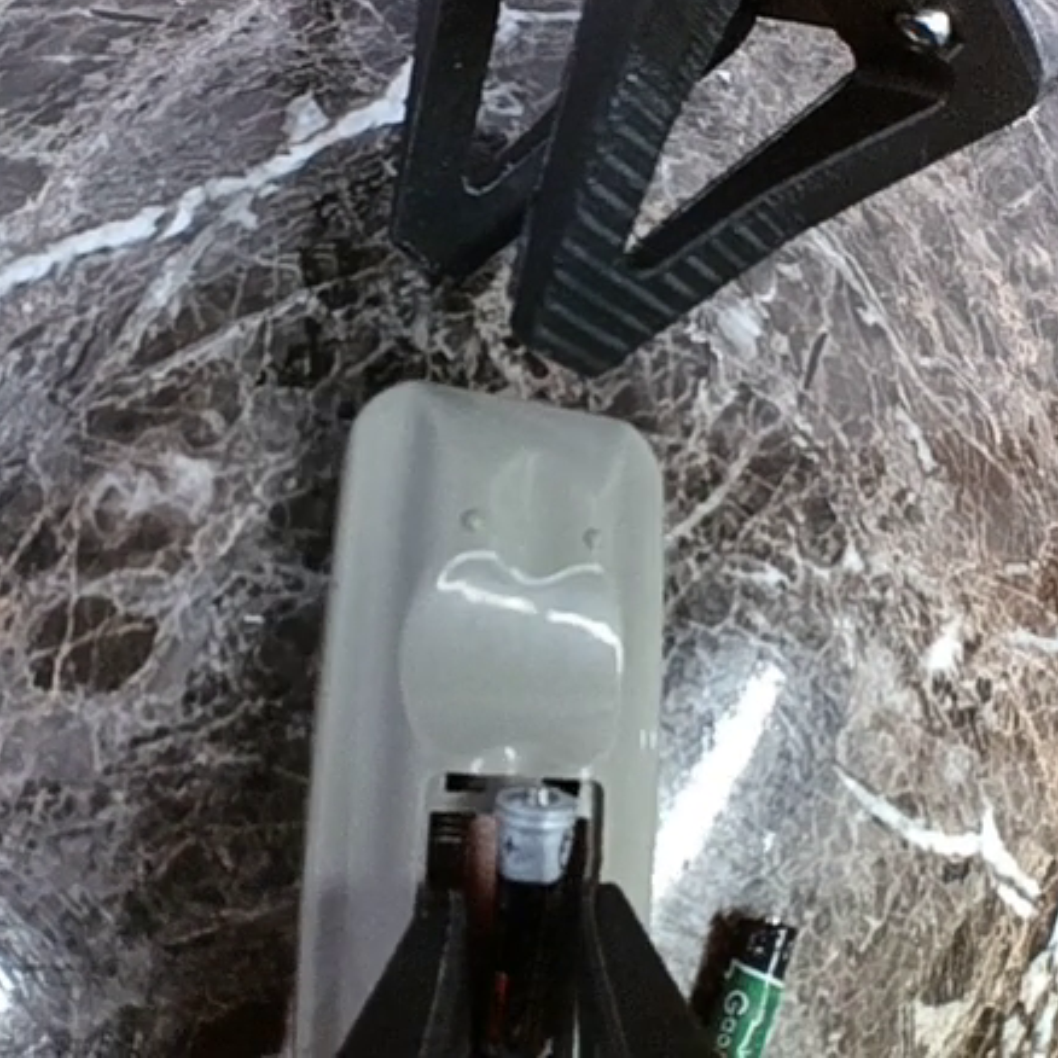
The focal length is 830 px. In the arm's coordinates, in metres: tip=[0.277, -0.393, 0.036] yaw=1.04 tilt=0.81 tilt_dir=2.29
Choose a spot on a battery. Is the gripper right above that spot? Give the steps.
Battery: pixel (752, 984)
Going straight down, the gripper lands at: (523, 921)
Gap right in the picture ~ 0.045 m
Gap up in the picture ~ -0.019 m
Picture right, in the arm's axes = (cos(yaw), sin(yaw)) = (cos(1.04), sin(1.04)) = (0.506, 0.862)
Picture up, in the arm's axes = (-sin(yaw), cos(yaw)) = (-0.862, 0.506)
Move = gap right * picture right + gap up * picture up = 0.045 * (0.506, 0.862) + (-0.019) * (-0.862, 0.506) = (0.039, 0.029) m
Target = tip + move = (0.277, -0.393) + (0.039, 0.029) = (0.316, -0.364) m
Distance to move = sqrt(0.039**2 + 0.029**2) = 0.049 m
Lined up (within 0.02 m)? 0.049 >= 0.02, so no
